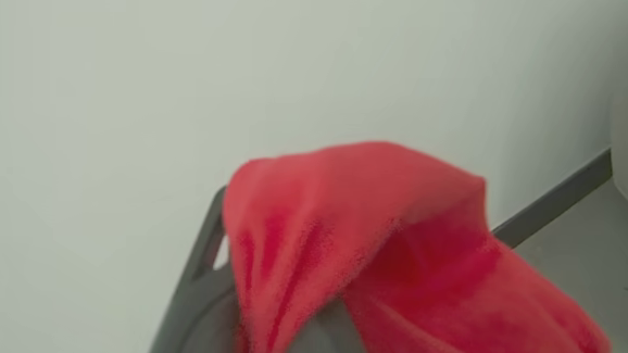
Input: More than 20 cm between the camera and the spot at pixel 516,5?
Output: Yep
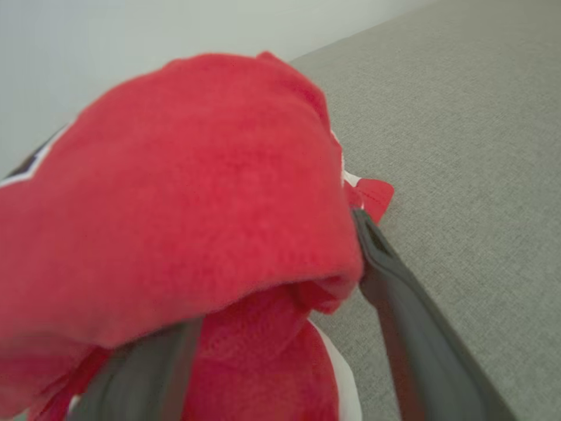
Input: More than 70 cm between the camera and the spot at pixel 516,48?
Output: Nope
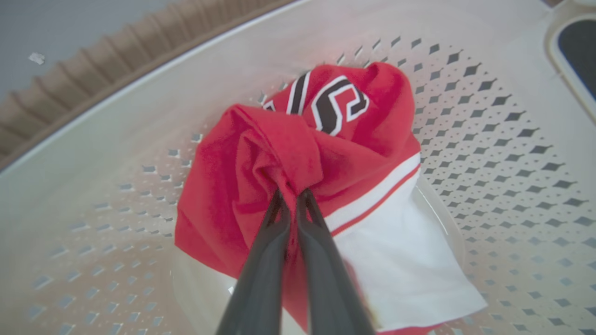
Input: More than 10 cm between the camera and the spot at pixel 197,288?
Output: Yep
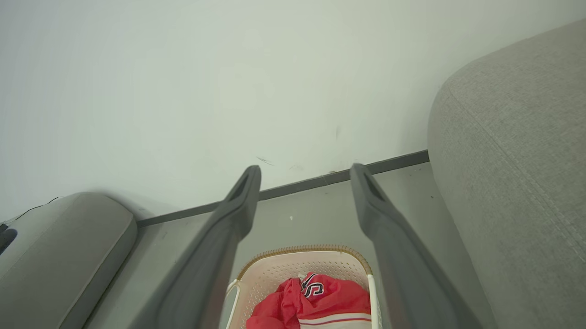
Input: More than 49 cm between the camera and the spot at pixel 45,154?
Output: Yep
